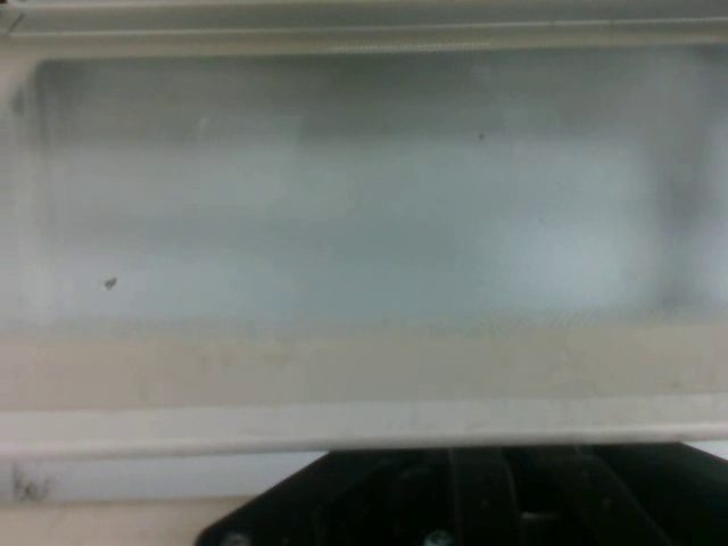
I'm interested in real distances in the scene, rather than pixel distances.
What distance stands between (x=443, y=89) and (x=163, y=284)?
16.9 centimetres

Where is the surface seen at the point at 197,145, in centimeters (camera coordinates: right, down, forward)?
(-8.2, -6.3, 34.0)

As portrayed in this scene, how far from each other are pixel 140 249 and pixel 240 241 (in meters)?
0.048

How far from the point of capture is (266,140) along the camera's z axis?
342 mm

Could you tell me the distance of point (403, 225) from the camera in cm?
33.9

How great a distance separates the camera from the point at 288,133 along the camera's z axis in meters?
0.342

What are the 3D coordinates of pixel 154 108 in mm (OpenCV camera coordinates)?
(-104, -81, 341)

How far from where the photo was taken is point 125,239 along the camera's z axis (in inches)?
13.17

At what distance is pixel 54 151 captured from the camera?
33.8cm

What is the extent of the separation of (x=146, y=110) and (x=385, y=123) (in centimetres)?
11.8

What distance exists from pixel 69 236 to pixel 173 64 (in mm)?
98

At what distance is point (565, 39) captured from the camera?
350mm

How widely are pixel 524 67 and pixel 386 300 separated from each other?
5.42 inches

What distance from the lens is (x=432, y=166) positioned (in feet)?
1.126

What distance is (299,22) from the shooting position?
0.336m

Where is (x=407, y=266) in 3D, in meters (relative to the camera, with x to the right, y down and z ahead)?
(0.021, -0.003, 0.337)

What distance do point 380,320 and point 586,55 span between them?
17.0 cm

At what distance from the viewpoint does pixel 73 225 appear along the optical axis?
0.335 metres
